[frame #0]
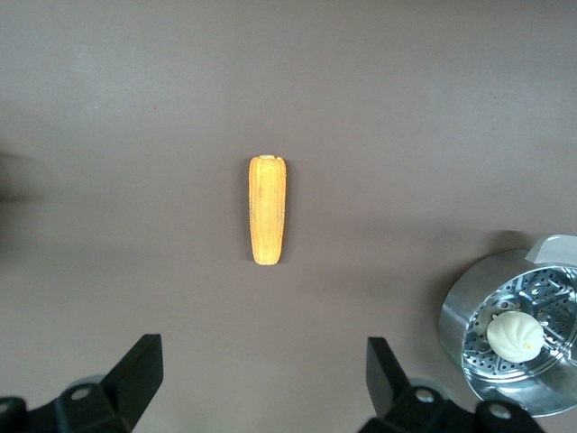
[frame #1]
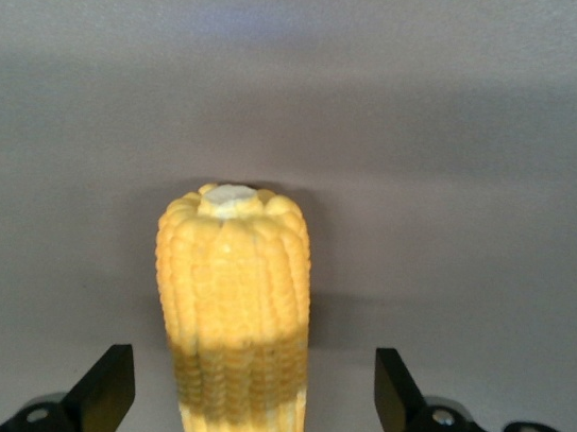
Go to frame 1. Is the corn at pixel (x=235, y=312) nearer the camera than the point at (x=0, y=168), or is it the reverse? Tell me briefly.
Looks like the corn at pixel (x=235, y=312).
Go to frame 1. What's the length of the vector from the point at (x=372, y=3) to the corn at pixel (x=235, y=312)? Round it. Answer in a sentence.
The distance is about 10 cm.
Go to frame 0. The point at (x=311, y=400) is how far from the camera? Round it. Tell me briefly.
Roughly 59 cm from the viewpoint.
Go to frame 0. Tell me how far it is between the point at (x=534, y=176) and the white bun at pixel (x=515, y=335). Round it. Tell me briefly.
Around 24 cm.
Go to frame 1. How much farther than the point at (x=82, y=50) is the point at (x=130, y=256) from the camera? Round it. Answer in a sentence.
The point at (x=130, y=256) sits 3 cm further back.
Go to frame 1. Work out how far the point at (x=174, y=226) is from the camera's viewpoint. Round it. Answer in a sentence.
The point at (x=174, y=226) sits about 12 cm away.
